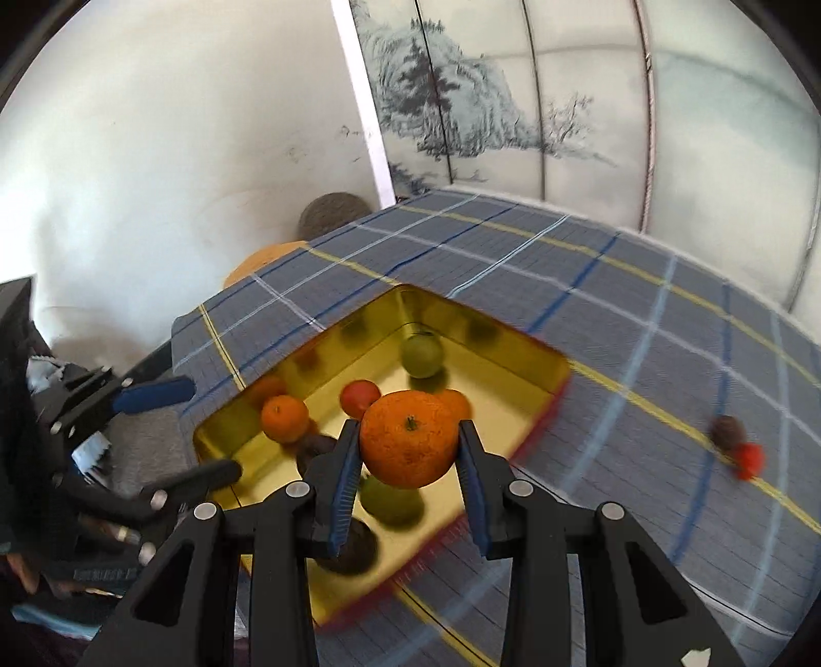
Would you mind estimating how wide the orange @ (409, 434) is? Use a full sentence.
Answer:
Edge to edge, the orange @ (409, 434) spans 1.3 in.
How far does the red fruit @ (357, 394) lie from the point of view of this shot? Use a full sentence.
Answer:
The distance between the camera and the red fruit @ (357, 394) comes out to 9.1 in.
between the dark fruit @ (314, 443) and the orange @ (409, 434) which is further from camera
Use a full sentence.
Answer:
Comparing how far the dark fruit @ (314, 443) and the orange @ (409, 434) are from the camera, the farther is the dark fruit.
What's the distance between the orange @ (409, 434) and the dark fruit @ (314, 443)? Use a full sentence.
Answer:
The distance from the orange @ (409, 434) to the dark fruit @ (314, 443) is 4.8 in.
